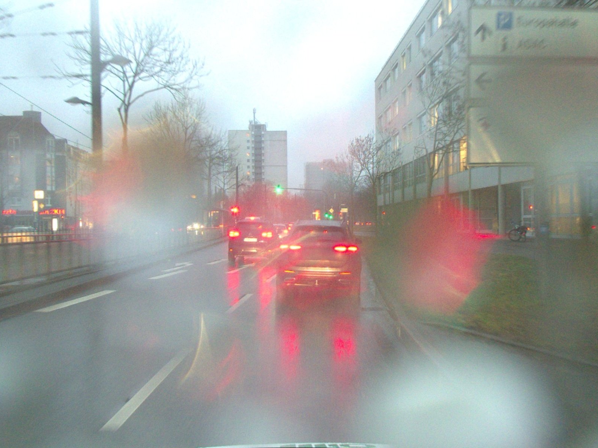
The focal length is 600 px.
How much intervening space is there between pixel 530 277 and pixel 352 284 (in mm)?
3630

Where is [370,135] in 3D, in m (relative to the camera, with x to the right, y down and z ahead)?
(1.25, -1.46, 10.45)

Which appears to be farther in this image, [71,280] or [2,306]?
[71,280]

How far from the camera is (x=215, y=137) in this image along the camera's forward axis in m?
37.5

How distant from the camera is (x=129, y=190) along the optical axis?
23627 millimetres

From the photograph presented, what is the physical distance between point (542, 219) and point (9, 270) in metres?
24.6

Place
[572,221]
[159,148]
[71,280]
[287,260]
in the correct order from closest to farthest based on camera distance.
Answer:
[287,260]
[71,280]
[572,221]
[159,148]

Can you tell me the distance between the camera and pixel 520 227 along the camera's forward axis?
98.1 feet

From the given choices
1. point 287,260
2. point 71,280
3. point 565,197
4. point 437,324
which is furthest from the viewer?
point 565,197

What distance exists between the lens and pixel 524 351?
7.24 metres

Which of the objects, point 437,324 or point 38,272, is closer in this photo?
point 437,324

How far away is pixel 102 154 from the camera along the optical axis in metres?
18.1

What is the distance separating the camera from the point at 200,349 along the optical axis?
7.43 m

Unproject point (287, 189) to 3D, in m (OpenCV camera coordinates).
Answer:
(-0.23, -0.68, 12.34)

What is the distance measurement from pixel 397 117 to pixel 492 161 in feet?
5.69

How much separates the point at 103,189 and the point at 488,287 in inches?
458

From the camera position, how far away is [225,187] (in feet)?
206

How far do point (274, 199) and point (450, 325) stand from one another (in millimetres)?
4520

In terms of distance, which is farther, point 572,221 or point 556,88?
point 572,221

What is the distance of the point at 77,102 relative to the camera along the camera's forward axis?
1778cm

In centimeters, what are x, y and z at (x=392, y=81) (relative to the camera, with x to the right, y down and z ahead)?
(156, -226, 1007)

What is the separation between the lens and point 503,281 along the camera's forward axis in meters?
12.3

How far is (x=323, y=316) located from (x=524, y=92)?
5520mm
